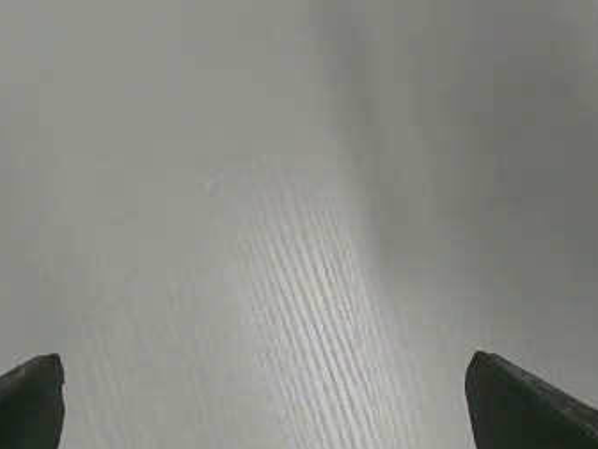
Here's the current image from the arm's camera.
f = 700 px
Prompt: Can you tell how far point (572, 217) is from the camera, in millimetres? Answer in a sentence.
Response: Along the camera's viewing axis, point (572, 217) is 365 mm out.

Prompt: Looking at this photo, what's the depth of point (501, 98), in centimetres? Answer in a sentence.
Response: Relative to the camera, point (501, 98) sits at a depth of 35 cm.

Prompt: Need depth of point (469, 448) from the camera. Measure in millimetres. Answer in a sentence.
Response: Point (469, 448) has a depth from the camera of 343 mm.

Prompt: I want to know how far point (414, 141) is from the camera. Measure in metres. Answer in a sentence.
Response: Point (414, 141) lies at roughly 0.33 m from the camera.

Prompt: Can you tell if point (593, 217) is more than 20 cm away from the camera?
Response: yes

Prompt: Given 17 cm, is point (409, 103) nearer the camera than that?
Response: no

